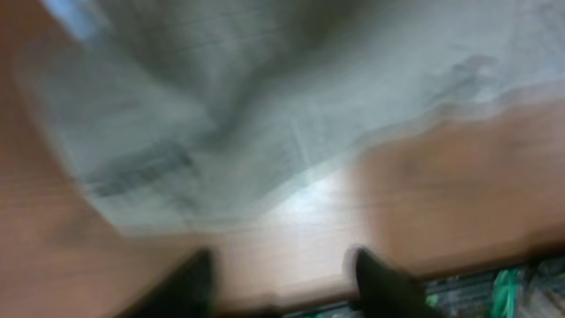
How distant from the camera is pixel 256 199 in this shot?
0.820 feet

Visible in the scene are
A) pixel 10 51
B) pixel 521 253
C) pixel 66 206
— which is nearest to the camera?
pixel 10 51

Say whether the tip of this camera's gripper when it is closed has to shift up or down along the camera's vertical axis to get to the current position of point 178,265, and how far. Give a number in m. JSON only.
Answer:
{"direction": "down", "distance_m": 0.070}

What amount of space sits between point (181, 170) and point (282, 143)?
82 mm

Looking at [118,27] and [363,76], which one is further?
[363,76]

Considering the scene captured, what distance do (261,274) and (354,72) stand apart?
22.0cm

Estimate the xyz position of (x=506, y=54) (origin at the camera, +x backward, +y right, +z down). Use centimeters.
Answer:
(-21.0, 16.4, -7.8)

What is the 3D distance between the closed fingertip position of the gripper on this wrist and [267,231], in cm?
18.0

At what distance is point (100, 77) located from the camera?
0.602ft

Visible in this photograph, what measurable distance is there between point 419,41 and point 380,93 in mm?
42

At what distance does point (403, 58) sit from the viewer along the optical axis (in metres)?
0.202

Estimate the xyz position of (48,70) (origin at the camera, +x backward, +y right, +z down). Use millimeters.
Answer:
(-178, -148, -56)

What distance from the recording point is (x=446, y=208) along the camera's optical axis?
286 millimetres

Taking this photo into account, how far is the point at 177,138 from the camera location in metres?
0.212

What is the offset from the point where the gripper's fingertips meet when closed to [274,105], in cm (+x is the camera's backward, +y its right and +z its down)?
(-11.3, -0.6, -7.3)

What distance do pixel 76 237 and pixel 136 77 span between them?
0.160 m

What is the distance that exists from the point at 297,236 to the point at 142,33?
21.0cm

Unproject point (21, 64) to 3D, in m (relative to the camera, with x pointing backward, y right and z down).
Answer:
(-0.174, -0.162, -0.058)

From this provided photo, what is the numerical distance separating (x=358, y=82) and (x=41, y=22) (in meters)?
0.201

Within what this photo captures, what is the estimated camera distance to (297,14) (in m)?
0.179

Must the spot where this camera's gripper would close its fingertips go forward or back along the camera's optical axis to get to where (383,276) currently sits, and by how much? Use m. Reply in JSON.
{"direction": "back", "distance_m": 0.026}

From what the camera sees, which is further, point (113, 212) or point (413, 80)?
point (113, 212)

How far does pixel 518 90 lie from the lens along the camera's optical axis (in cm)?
22.6

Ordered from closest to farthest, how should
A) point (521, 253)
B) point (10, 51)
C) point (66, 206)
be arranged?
point (10, 51) < point (66, 206) < point (521, 253)

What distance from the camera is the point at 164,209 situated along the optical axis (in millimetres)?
244

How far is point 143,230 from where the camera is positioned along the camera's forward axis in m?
0.252

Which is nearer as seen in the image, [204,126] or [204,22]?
[204,22]
